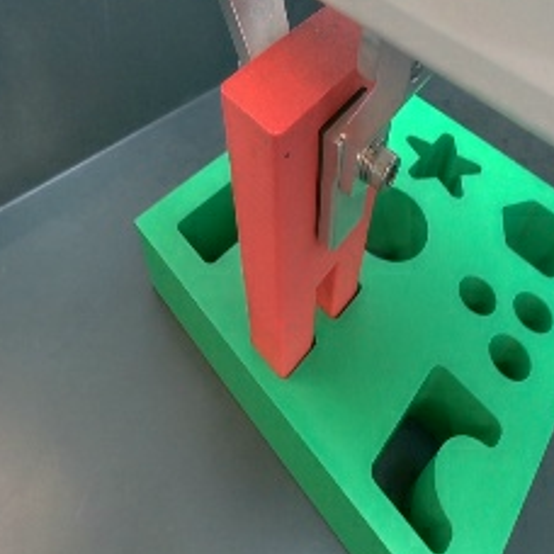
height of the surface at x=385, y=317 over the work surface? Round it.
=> Its height is 5 cm.
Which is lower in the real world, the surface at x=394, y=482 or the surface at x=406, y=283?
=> It's the surface at x=394, y=482.
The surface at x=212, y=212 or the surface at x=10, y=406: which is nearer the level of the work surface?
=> It's the surface at x=10, y=406.
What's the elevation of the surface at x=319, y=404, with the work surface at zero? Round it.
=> Its height is 5 cm.
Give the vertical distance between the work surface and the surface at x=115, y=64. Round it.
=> Its height is 5 cm.
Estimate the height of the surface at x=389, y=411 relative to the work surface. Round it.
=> It's 5 cm up.
